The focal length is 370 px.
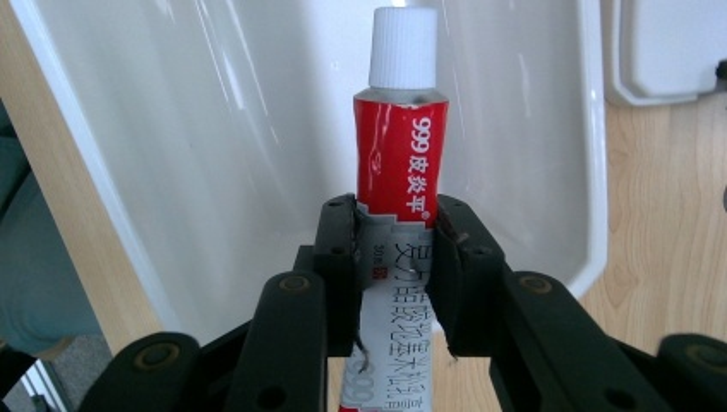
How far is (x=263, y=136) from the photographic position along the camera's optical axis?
25.4 centimetres

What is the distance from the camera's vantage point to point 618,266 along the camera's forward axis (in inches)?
11.36

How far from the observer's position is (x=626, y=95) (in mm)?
245

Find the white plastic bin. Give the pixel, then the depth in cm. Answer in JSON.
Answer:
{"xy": [213, 112], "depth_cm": 24.0}

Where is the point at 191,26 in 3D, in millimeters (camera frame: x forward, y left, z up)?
(229, 106, 110)

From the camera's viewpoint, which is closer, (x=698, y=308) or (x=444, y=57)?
(x=444, y=57)

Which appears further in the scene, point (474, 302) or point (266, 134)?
point (266, 134)

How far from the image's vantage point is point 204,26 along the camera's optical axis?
0.232 meters

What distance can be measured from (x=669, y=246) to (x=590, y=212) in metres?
0.075

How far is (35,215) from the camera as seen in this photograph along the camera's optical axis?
14.04 inches

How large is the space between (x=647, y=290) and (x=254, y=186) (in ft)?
1.036

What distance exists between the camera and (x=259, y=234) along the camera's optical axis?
27.1 cm

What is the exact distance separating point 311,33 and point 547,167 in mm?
185

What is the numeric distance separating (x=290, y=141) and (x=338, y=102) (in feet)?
0.138

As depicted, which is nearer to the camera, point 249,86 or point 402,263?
point 402,263

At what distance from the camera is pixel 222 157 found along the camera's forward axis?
0.809ft

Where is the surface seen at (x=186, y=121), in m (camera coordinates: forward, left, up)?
(0.224, 0.107, 0.051)

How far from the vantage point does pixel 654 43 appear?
0.234 m
